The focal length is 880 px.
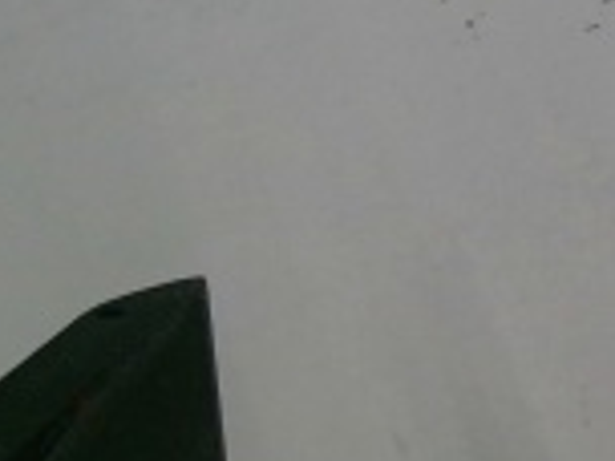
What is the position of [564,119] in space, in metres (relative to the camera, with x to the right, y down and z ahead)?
(0.082, -0.036, 0.274)

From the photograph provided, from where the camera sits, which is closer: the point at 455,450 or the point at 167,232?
the point at 455,450

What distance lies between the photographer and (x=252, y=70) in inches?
11.91

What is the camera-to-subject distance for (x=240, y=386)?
10.28 inches

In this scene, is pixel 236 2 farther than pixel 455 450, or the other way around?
pixel 236 2

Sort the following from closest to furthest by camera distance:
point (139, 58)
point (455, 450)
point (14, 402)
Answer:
point (14, 402) < point (455, 450) < point (139, 58)

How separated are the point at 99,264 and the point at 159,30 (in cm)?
8.4

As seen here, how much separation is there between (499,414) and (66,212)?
0.483 feet

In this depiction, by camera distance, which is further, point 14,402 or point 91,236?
point 91,236

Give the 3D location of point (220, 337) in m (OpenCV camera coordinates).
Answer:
(-0.024, 0.032, 0.268)

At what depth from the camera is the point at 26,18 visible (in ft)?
1.07

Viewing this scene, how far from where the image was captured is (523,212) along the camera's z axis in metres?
0.27

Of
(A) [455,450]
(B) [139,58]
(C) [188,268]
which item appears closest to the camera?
(A) [455,450]

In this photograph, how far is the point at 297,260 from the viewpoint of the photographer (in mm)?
273

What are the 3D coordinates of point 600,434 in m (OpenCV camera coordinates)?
(0.081, 0.057, 0.234)

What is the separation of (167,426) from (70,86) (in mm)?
243

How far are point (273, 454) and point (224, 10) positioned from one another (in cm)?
15.2

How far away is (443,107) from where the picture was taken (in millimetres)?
284

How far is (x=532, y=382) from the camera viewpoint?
244 millimetres

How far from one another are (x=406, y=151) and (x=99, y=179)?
0.316 feet

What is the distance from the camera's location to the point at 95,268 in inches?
11.22

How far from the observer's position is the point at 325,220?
10.87 inches

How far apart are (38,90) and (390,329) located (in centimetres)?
14.3
